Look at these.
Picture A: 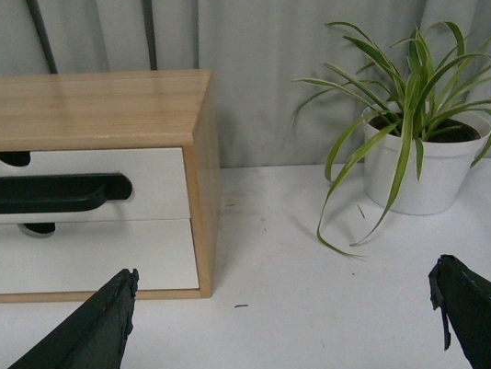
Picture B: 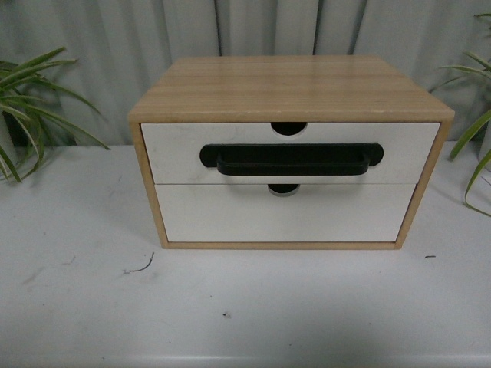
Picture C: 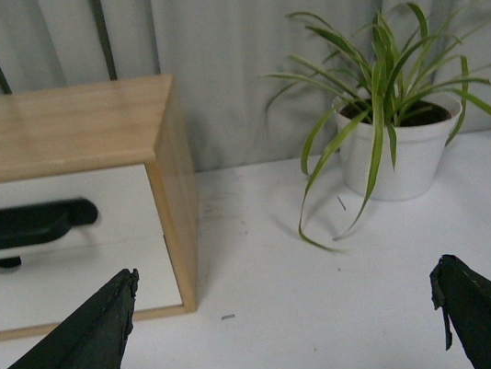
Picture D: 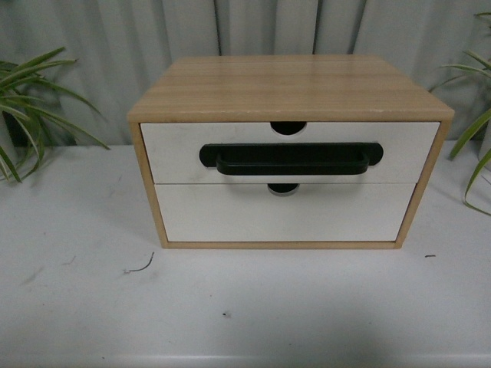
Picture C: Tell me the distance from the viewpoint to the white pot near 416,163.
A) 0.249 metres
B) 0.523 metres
B)

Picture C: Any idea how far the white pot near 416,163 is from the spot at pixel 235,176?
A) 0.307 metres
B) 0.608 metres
A)

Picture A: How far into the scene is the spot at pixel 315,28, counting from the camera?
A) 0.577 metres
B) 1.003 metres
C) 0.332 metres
A)

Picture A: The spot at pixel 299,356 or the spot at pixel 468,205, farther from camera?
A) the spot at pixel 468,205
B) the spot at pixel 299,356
A)

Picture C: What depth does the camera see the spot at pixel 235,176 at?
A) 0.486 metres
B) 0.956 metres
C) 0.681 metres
C)

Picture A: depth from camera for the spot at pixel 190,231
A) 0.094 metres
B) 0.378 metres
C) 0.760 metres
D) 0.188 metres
B)

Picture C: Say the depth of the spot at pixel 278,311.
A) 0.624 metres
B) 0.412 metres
B)

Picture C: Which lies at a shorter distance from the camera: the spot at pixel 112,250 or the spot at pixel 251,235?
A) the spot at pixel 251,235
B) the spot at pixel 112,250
B)

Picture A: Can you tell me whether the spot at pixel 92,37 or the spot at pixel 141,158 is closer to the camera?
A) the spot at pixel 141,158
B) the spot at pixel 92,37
A)

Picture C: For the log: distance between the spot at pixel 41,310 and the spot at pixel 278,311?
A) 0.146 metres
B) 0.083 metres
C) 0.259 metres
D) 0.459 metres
C)

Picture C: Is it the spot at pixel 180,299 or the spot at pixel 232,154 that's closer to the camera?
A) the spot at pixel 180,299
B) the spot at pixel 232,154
A)

